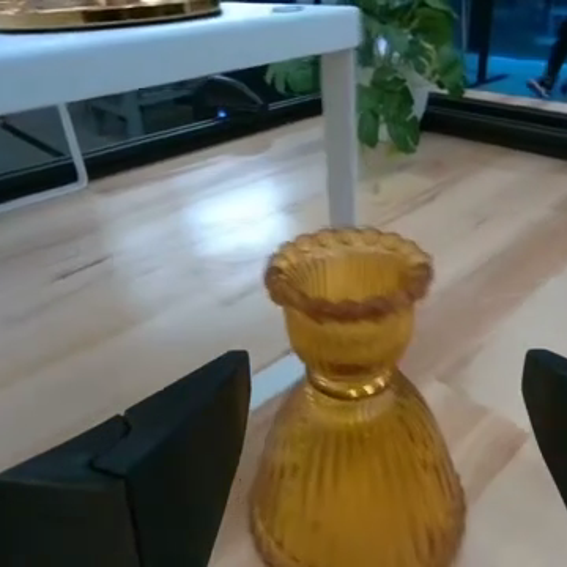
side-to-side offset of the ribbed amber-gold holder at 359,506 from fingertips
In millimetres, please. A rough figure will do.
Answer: 6 millimetres left.
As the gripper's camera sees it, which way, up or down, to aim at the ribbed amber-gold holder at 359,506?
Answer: Down.
